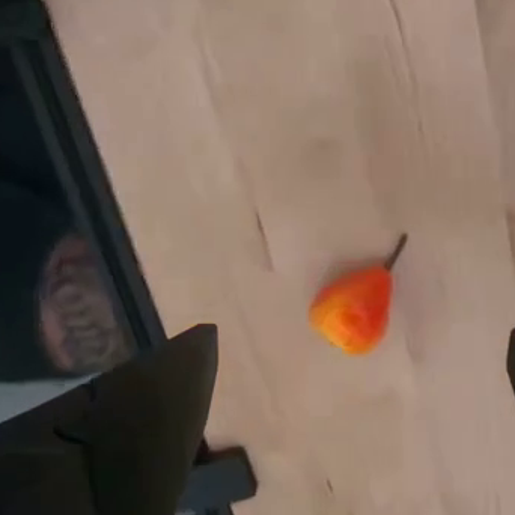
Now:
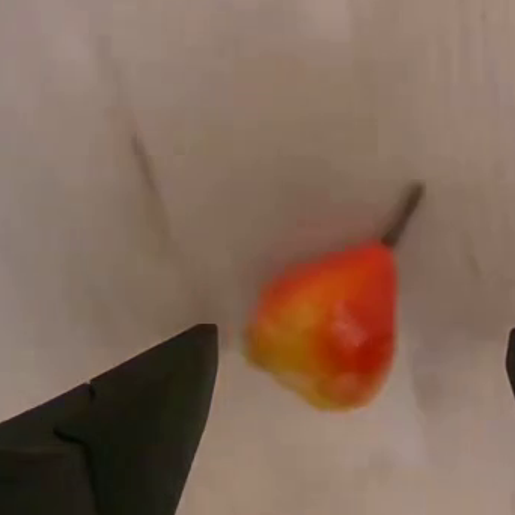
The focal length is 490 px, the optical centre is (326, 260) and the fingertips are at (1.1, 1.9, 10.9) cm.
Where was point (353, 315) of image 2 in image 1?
[364, 305]
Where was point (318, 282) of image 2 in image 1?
[347, 288]
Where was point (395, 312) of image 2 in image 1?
[390, 305]
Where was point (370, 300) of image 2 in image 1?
[376, 298]
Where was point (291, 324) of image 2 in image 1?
[331, 309]
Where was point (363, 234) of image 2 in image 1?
[373, 261]
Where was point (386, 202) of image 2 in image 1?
[386, 243]
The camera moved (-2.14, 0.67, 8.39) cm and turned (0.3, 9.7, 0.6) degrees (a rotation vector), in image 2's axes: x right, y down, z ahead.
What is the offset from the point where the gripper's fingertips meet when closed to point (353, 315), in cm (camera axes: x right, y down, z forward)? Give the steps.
Match in image 1: (364, 305)
Lens distortion: small
Corrected for the turn = (364, 305) rotated by (-0.3, -9.7, -0.6) degrees = (281, 308)
Disparity in x = 281 - 353 = -72 px
Pixels from centre = 281 - 326 = -45 px
Depth = (focal length * move right - pixels from centre * move ahead) / disparity = (490 * (-2.14) - (-45) * 8.39) / (-72) = (-1048.6 - (-377.55)) / (-72) = -671.05 / (-72) = 9.3 cm
Right of the camera = (x - centre x) * depth / focal length = (353 - 326) * 9.3 / 490 = 0.5 cm
Down from the camera = (y - centre y) * depth / focal length = (315 - 260) * 9.3 / 490 = 1.0 cm
From the fingertips = (right, down, depth) - fingertips = (0.5, 1.0, 9.3) - (1.1, 1.9, 10.9) = (-0.6, -0.9, -1.6) cm
If I closed now, would that point be between the fingertips? maybe
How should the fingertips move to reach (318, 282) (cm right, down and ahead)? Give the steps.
Match in image 1: (347, 288)
Lens distortion: small
Corrected for the turn = (347, 288) rotated by (-0.3, -9.7, -0.6) degrees = (264, 291)
Disparity in x = 264 - 318 = -54 px
Pixels from centre = 264 - 326 = -62 px
Depth = (focal length * move right - pixels from centre * move ahead) / disparity = (490 * (-2.14) - (-62) * 8.39) / (-54) = (-1048.6 - (-520.18)) / (-54) = -528.42 / (-54) = 9.8 cm
Right of the camera = (x - centre x) * depth / focal length = (318 - 326) * 9.8 / 490 = -0.2 cm
Down from the camera = (y - centre y) * depth / focal length = (282 - 260) * 9.8 / 490 = 0.4 cm
From the fingertips = (right, down, depth) - fingertips = (-0.2, 0.4, 9.8) - (1.1, 1.9, 10.9) = (-1.3, -1.5, -1.1) cm
If I closed now, would that point be between the fingertips? maybe
